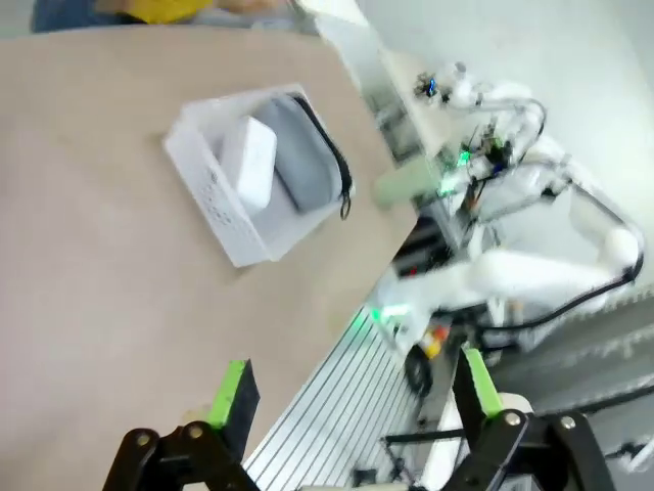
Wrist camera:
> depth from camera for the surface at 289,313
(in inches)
21.4
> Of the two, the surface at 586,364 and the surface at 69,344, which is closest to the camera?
surface at 69,344
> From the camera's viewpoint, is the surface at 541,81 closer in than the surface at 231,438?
no
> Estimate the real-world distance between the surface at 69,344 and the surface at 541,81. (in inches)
138.4
